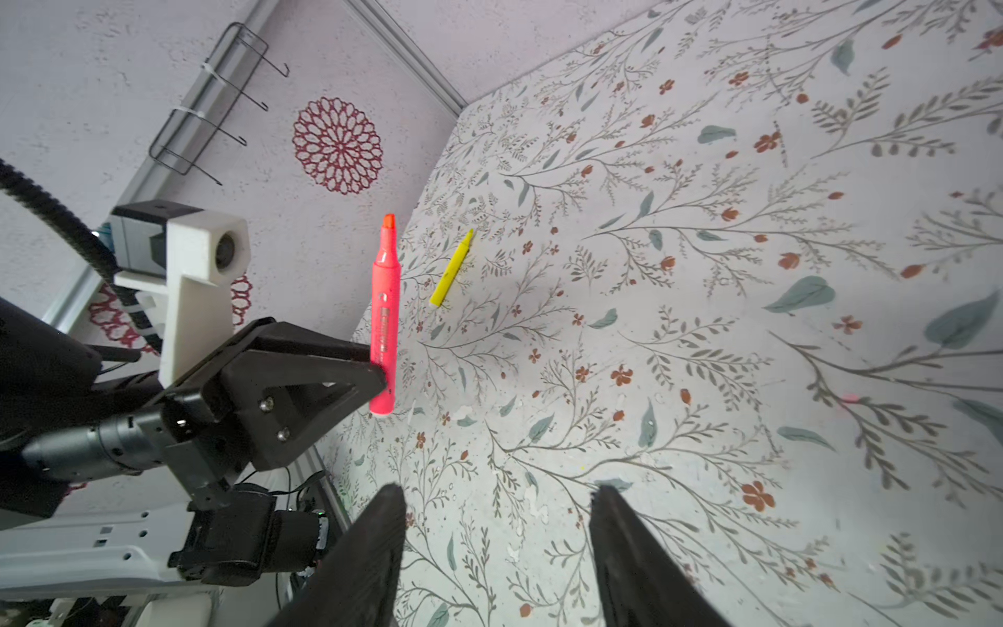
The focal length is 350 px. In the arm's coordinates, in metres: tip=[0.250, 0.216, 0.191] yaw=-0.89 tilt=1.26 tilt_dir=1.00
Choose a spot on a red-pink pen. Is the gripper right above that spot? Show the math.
Red-pink pen: at (384, 317)
Spot straight below the gripper: (710, 550)
Gap right in the picture: about -0.082 m
Gap up in the picture: about 0.097 m
Picture right, in the arm's axes = (cos(yaw), sin(yaw)) = (cos(-0.89), sin(-0.89)) = (0.629, -0.777)
Picture up, in the arm's axes = (-sin(yaw), cos(yaw)) = (0.777, 0.629)
Move = gap right * picture right + gap up * picture up = -0.082 * (0.629, -0.777) + 0.097 * (0.777, 0.629) = (0.024, 0.125) m
Target = tip + move = (0.250, 0.216) + (0.024, 0.125) = (0.274, 0.341) m
Length of the move = sqrt(0.024^2 + 0.125^2) = 0.127 m
Lined up (within 0.02 m)? 0.127 >= 0.02, so no
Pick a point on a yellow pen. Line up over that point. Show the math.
Yellow pen: at (451, 268)
Spot straight below the gripper: (710, 550)
Gap right in the picture: about -0.228 m
Gap up in the picture: about 0.334 m
Picture right, in the arm's axes = (cos(yaw), sin(yaw)) = (cos(-0.89), sin(-0.89)) = (0.629, -0.777)
Picture up, in the arm's axes = (-sin(yaw), cos(yaw)) = (0.777, 0.629)
Move = gap right * picture right + gap up * picture up = -0.228 * (0.629, -0.777) + 0.334 * (0.777, 0.629) = (0.116, 0.387) m
Target = tip + move = (0.250, 0.216) + (0.116, 0.387) = (0.366, 0.603) m
Length of the move = sqrt(0.116^2 + 0.387^2) = 0.404 m
Already lined up (within 0.02 m)? 0.404 >= 0.02, so no
